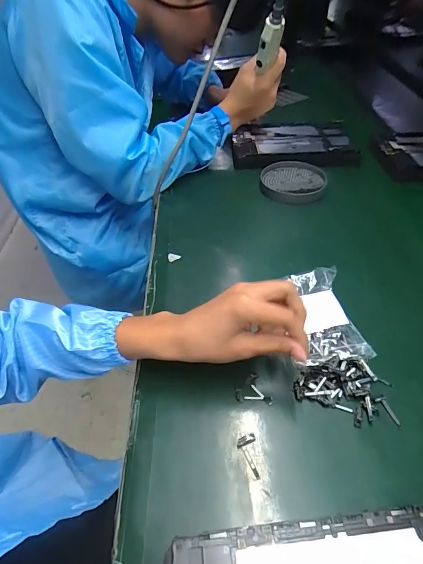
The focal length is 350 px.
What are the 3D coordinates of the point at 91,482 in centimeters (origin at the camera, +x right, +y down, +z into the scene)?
(-15.1, 25.2, 43.6)

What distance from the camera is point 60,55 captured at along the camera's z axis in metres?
0.529

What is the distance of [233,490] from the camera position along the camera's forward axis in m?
0.292

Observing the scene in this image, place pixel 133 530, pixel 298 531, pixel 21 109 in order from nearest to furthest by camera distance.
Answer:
1. pixel 298 531
2. pixel 133 530
3. pixel 21 109

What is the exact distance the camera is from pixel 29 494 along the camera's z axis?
0.341 m

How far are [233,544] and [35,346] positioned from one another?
0.249m

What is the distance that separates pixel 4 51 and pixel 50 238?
1.067 ft

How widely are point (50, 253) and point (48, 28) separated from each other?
40.3 cm

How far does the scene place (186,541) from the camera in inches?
9.67

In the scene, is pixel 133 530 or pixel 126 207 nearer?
pixel 133 530

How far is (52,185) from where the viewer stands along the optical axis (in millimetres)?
673

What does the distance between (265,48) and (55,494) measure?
700 millimetres

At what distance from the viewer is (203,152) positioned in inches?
25.40

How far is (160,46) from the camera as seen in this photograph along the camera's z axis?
0.746 meters

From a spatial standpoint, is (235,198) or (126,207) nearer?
(235,198)

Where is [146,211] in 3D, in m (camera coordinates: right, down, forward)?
(-0.138, -0.149, 0.737)

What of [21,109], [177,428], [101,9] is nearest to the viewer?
[177,428]

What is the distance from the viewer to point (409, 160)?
67.2 cm

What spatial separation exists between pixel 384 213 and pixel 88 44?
1.944 feet

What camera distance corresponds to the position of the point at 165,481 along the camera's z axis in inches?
11.69

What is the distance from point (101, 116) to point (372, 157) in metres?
0.508

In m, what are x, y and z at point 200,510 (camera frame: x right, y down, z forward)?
(-0.009, 0.185, 0.282)

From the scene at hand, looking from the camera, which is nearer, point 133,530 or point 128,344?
point 133,530
